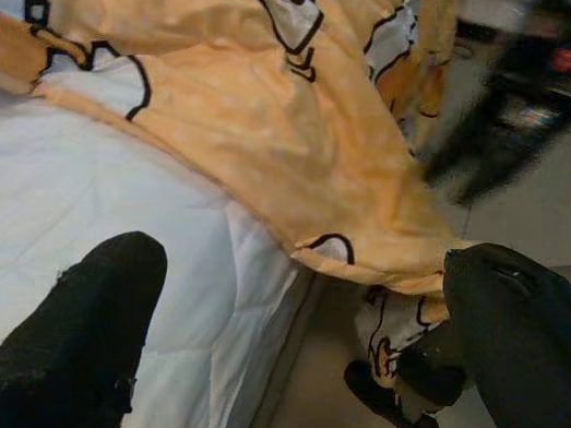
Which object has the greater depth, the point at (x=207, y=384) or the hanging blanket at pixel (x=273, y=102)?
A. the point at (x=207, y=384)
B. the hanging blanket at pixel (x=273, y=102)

B

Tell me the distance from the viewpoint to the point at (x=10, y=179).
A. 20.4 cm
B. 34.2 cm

B

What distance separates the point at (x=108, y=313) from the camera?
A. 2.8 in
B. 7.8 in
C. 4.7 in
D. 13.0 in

A

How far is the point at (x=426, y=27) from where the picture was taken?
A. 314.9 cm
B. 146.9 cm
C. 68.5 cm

C

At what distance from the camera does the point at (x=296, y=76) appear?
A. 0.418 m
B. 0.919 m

A

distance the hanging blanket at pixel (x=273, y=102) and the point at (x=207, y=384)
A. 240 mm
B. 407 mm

A

